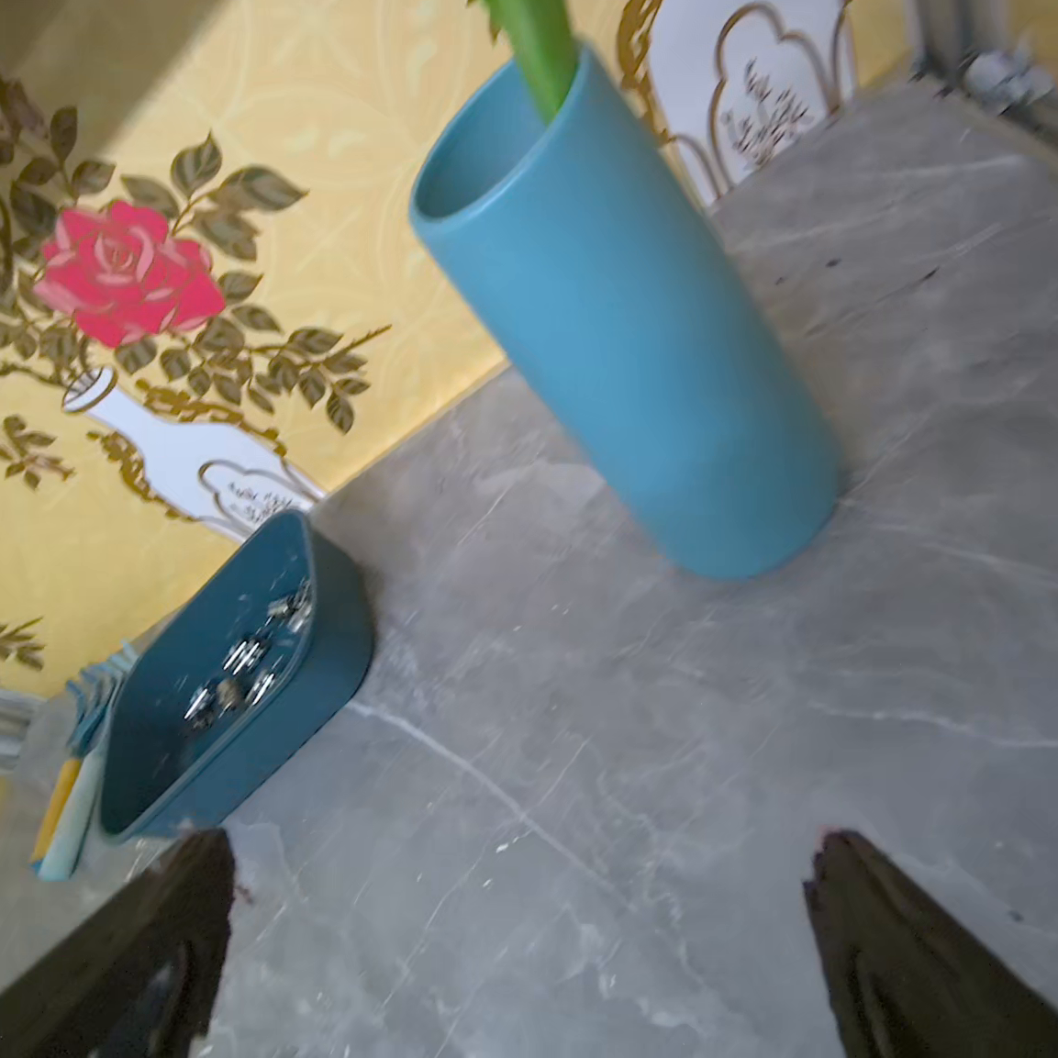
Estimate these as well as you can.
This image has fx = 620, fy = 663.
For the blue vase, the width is 3 inches.
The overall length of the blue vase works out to 9 inches.
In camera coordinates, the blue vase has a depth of 8 inches.
